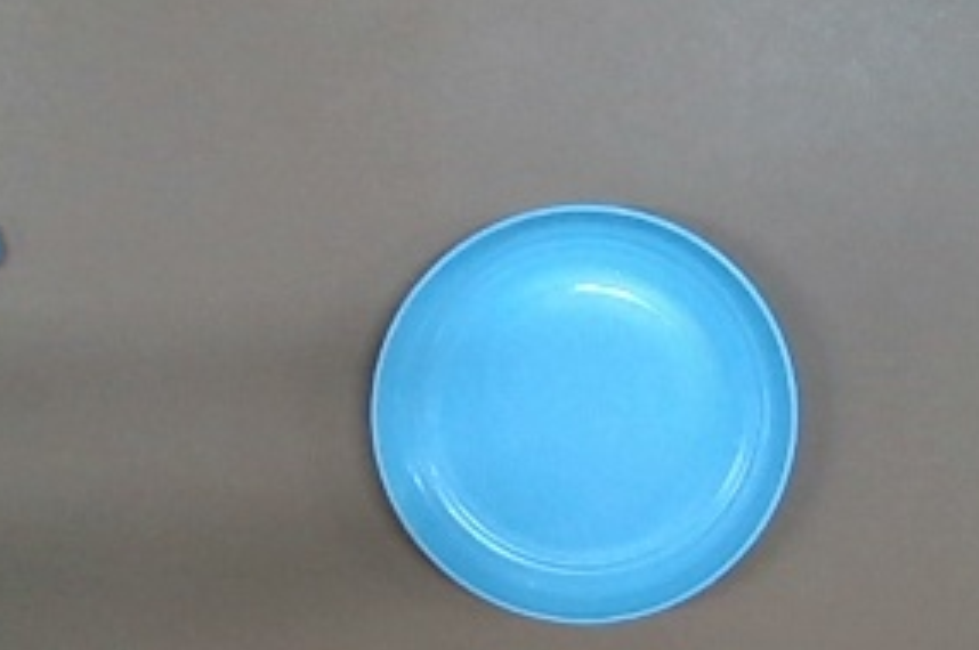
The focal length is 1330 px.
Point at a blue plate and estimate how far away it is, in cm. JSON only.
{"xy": [583, 378], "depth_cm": 62.7}
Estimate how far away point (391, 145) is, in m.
0.618
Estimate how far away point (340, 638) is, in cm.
65.1
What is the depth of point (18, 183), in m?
0.623
